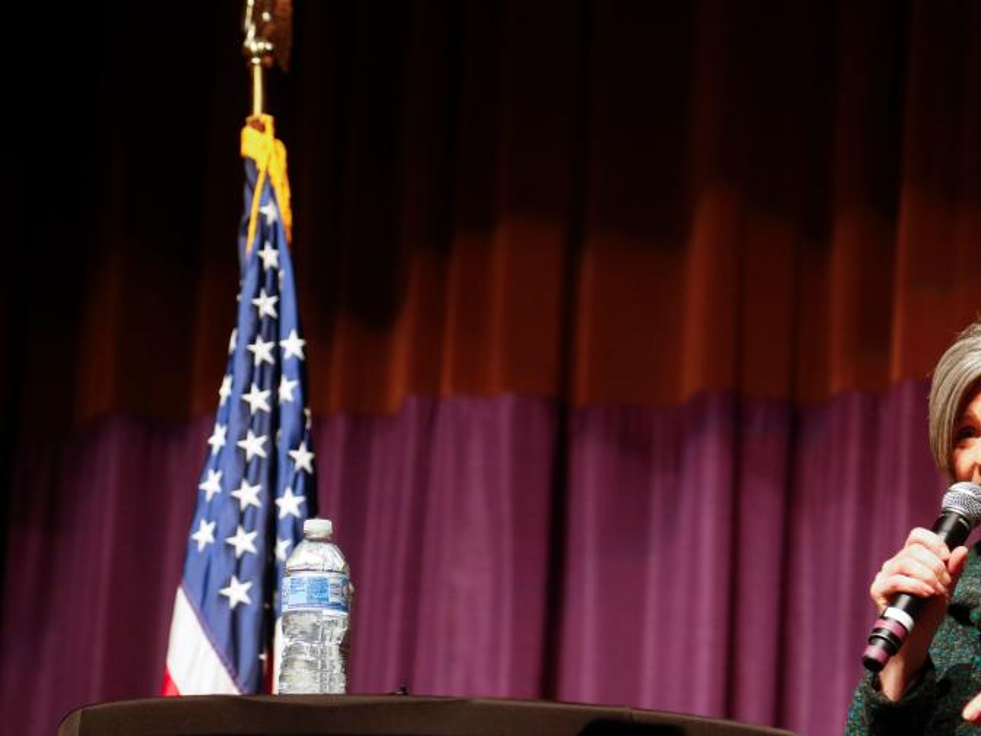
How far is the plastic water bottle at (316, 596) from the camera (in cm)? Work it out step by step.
Edges: (320, 518), (312, 694)
Actual size ≈ 22.5 cm
Size in pixels = √((320 - 312)² + (694 - 518)²) = 176 px
Focal length ≈ 3400 px
Depth = focal length × actual size / size in pixels = 3400 × 22.5 / 176 = 434.7 cm
